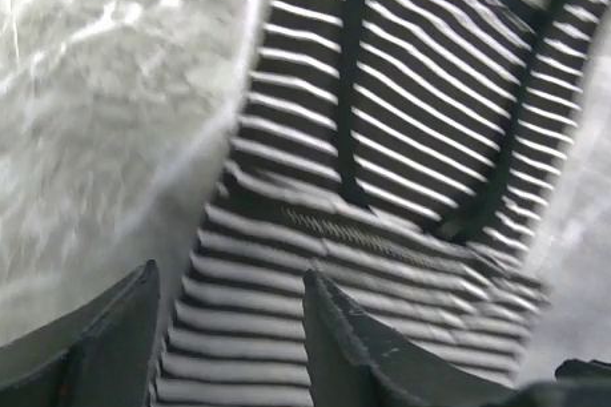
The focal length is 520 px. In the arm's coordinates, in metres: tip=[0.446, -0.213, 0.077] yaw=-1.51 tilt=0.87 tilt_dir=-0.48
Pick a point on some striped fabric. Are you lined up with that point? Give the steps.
Striped fabric: pixel (410, 111)
Spot straight below the gripper: (155, 241)
Gap right in the picture ≈ 0.128 m
Gap up in the picture ≈ 0.051 m
Picture right, in the arm's axes = (cos(yaw), sin(yaw)) = (cos(-1.51), sin(-1.51)) = (0.061, -0.998)
Picture up, in the arm's axes = (-sin(yaw), cos(yaw)) = (0.998, 0.061)
Move = gap right · picture right + gap up · picture up = 0.128 · (0.061, -0.998) + 0.051 · (0.998, 0.061) = (0.059, -0.125) m
Target = tip + move = (0.446, -0.213) + (0.059, -0.125) = (0.505, -0.338) m
Length of the move = √(0.059² + (-0.125)²) = 0.138 m
Lined up (within 0.02 m)? 0.138 ≥ 0.02, so no
